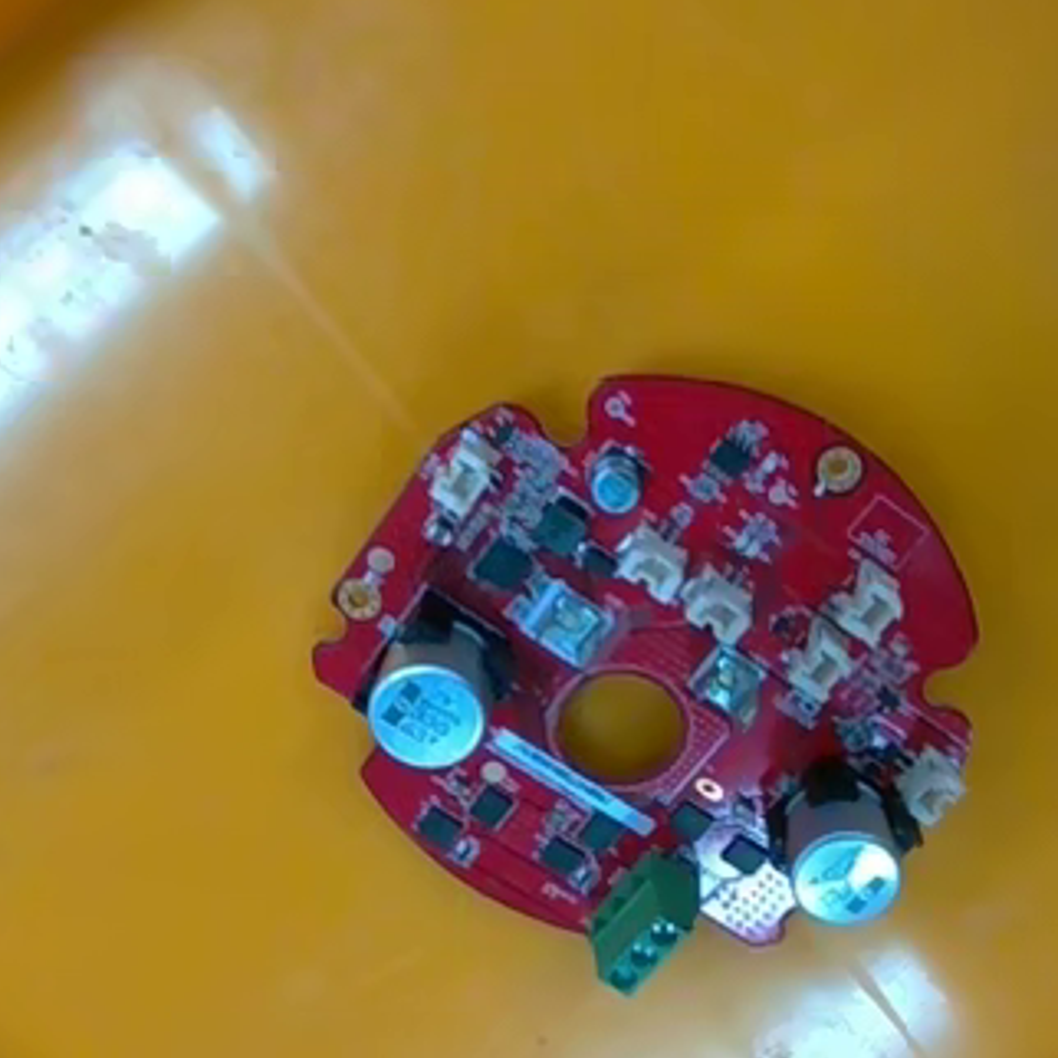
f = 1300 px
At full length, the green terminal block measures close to 2 cm.
